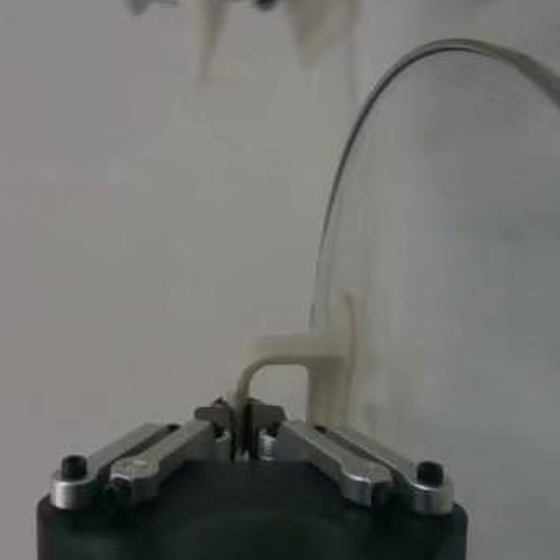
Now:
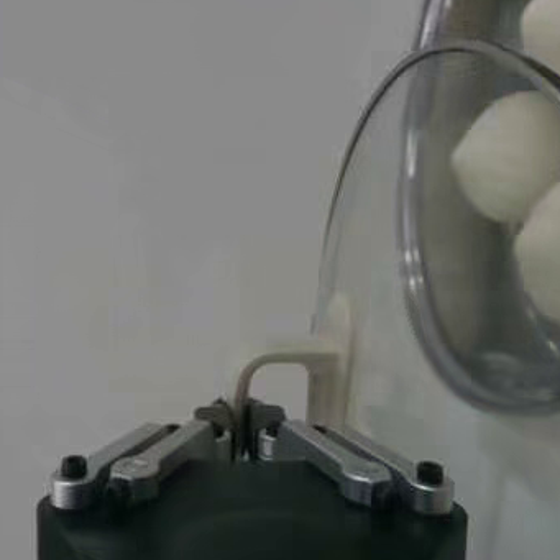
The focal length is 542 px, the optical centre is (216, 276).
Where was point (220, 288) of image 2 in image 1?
[51, 134]
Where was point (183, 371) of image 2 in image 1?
[32, 227]
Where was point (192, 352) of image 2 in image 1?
[37, 205]
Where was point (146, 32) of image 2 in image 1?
out of view
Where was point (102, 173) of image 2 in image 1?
out of view
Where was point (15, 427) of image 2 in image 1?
out of view
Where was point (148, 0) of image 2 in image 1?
out of view
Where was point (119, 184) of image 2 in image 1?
out of view
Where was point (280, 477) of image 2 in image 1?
on the gripper
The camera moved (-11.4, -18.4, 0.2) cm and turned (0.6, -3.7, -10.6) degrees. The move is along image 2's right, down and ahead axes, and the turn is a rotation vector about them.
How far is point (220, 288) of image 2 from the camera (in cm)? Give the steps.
In image 1: (51, 134)
Lens distortion: small
Without the rotation = (51, 134) rotated by (-0.6, 3.7, 10.6) degrees = (116, 118)
Parallax in y = 118 - 288 = -170 px
Pixels from centre = 118 - 276 = -158 px
Depth = (focal length * move down - pixels from centre * move ahead) / parallax = (542 * (-18.4) - (-158) * 0.2) / (-170) = (-9972.8 - (-31.6)) / (-170) = -9941.2 / (-170) = 58.5 cm
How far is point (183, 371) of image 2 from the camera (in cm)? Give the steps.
In image 1: (32, 227)
Lens distortion: small
Without the rotation = (32, 227) rotated by (-0.6, 3.7, 10.6) degrees = (82, 204)
Parallax in y = 204 - 371 = -167 px
Pixels from centre = 204 - 276 = -72 px
Depth = (focal length * move down - pixels from centre * move ahead) / parallax = (542 * (-18.4) - (-72) * 0.2) / (-167) = (-9972.8 - (-14.4)) / (-167) = -9958.4 / (-167) = 59.6 cm
